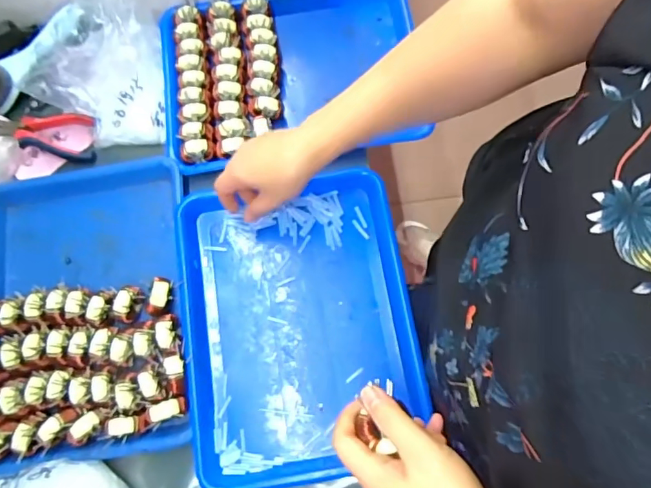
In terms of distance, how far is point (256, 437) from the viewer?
50.8 cm

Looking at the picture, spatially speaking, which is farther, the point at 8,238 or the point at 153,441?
the point at 8,238

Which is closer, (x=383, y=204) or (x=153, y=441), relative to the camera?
(x=153, y=441)

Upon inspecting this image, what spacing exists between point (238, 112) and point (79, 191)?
0.716 feet

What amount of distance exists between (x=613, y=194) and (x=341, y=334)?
1.268 ft

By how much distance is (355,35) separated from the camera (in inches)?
25.63

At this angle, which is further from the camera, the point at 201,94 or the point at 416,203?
the point at 416,203

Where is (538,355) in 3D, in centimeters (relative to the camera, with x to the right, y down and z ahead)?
(9.7, 5.1, 21.5)

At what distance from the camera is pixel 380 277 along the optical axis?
555 millimetres

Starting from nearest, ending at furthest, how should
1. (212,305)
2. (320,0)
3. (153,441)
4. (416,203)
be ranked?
(153,441)
(212,305)
(320,0)
(416,203)

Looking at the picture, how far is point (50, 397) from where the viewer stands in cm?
48.8

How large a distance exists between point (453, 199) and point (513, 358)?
3.733 ft

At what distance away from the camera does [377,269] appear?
559mm

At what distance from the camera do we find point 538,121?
0.42m

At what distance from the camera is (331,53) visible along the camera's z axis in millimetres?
648

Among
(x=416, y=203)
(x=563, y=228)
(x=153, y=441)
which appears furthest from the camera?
(x=416, y=203)

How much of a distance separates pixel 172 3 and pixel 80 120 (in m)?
0.20

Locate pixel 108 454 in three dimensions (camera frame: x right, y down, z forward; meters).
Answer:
(-0.222, 0.216, 0.485)

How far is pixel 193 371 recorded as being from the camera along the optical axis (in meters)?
0.51

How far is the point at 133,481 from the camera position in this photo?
1.680 feet

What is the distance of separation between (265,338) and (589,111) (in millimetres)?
413

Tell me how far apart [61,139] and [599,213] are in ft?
2.05

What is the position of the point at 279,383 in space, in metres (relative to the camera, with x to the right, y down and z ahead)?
(-0.050, 0.154, 0.523)
